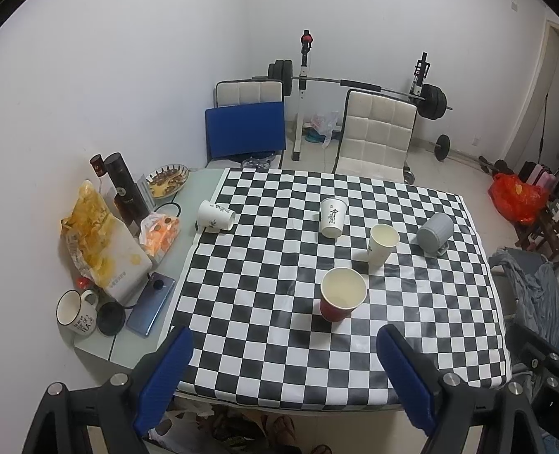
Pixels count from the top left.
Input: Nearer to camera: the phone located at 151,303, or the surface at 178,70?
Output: phone located at 151,303
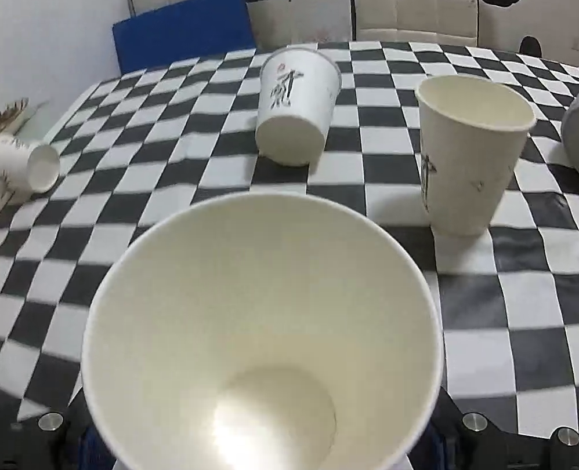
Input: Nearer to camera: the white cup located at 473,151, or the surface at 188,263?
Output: surface at 188,263
